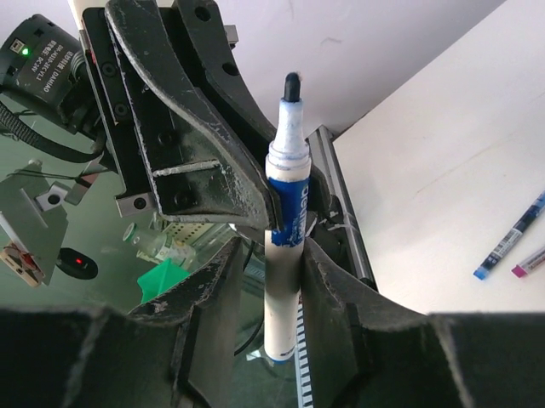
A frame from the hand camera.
> would 20cm of forward travel leave the gripper short of the small blue pen cap at (481, 272)
No
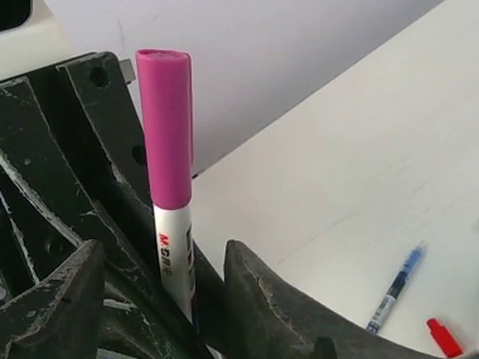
> would 10cm of forward travel leave the gripper short of the slim blue-ended pen
Yes
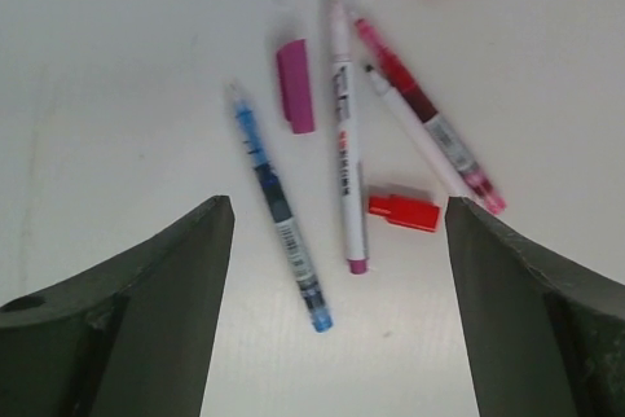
> would 3cm of forward travel leave the gripper short of the small red cap at (406, 211)
Yes
